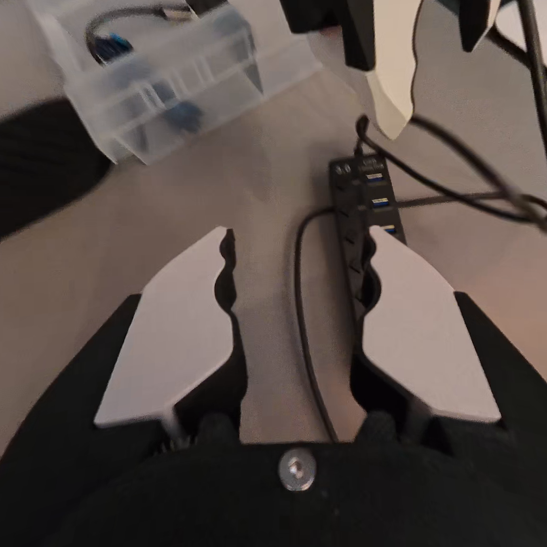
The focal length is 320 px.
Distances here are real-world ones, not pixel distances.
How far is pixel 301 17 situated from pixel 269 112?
0.636 feet

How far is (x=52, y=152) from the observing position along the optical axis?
314 mm

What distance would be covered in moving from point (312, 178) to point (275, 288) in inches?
4.10

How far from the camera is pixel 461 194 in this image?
242mm

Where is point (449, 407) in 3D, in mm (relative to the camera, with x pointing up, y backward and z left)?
(-26, -62, -35)

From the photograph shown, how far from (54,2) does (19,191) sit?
0.202 m

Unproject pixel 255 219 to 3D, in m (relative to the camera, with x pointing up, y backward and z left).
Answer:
(0.048, -0.275, 0.015)

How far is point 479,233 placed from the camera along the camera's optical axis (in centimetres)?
23.5

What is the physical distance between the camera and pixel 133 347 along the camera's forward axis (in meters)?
0.080

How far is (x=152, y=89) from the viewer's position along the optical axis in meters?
0.243

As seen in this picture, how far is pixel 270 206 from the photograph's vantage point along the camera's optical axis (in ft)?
0.906

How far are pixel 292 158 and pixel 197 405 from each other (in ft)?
0.844

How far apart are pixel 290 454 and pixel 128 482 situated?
0.025 m

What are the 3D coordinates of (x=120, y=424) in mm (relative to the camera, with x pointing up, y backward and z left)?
(-28, -66, 28)

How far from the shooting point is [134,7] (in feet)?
1.150

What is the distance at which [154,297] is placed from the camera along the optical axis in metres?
0.095

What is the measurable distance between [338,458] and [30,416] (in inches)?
2.32

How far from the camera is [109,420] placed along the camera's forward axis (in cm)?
6.7
